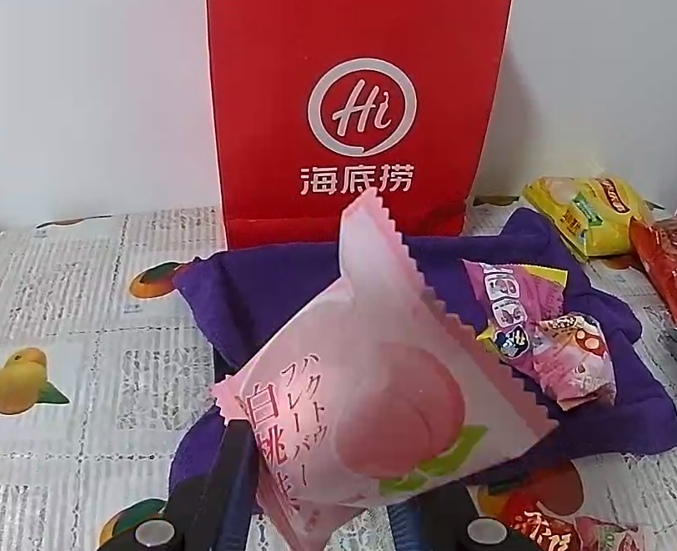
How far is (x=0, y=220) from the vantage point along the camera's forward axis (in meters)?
0.49

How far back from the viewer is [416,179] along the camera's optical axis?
43.5cm

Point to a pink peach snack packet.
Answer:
(368, 394)

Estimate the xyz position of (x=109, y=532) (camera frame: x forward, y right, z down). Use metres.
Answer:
(0.270, -0.143, 0.160)

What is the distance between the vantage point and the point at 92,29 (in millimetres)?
398

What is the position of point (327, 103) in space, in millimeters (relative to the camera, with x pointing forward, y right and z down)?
(373, -8, -130)

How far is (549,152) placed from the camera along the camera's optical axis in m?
0.59

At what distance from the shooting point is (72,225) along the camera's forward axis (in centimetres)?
50.0

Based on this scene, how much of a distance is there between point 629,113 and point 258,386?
2.140 ft

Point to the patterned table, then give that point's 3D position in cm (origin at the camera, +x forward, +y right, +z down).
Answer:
[60, 310], at (40.9, -24.7, 2.9)

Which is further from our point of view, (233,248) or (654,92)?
(654,92)

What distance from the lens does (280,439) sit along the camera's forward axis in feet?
0.33

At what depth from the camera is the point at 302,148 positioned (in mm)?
396

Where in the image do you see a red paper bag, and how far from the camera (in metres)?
[360, 85], 0.367 metres

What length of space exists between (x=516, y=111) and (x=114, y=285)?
465 mm

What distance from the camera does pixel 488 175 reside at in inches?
23.30

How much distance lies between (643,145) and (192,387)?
2.106 feet

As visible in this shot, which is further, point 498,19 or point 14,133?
point 14,133

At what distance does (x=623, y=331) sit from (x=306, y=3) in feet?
1.18

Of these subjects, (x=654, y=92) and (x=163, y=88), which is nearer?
(x=163, y=88)
